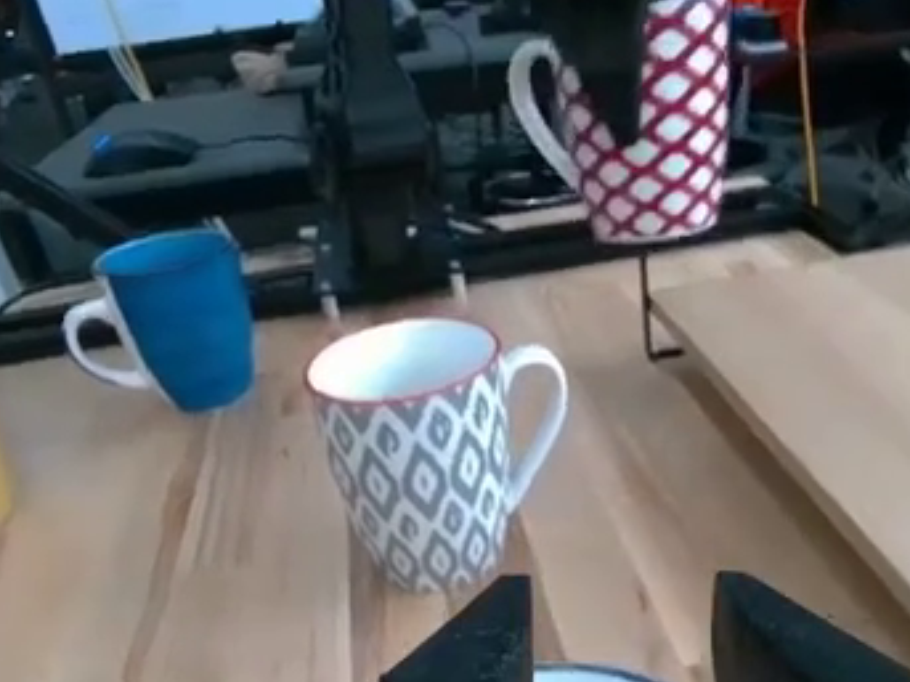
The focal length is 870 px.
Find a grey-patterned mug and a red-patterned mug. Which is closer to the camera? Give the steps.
Grey-patterned mug: at (433, 423), depth ≈ 34.3 cm
Red-patterned mug: at (651, 181), depth ≈ 41.0 cm
Compare the depths: 34.3 < 41.0
Closer to the camera: grey-patterned mug
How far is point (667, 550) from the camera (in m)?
0.406
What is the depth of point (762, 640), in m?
0.086
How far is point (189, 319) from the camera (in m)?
0.541
